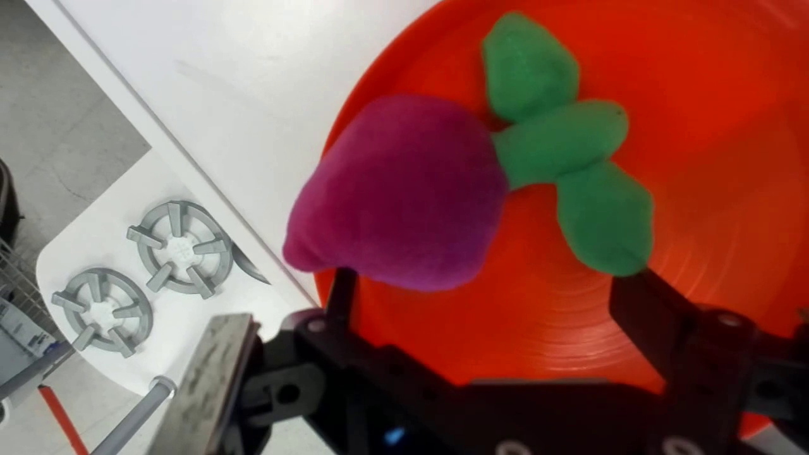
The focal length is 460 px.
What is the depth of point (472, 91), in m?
0.16
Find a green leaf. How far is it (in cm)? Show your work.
Position in the image: (610, 221)
Opposite edges: (590, 166), (626, 275)
Apparent size = sqrt((626 - 590)**2 + (275 - 166)**2) = 115 px
Actual size ~ 3.6 cm
Depth = focal length * actual size / apparent size = 460 * 3.6 / 115 = 14.4 cm
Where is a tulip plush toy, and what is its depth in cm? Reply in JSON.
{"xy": [468, 171], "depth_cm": 14.3}
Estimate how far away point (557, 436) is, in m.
0.08
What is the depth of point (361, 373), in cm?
8.9
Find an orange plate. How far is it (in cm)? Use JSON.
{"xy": [713, 95], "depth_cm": 14.7}
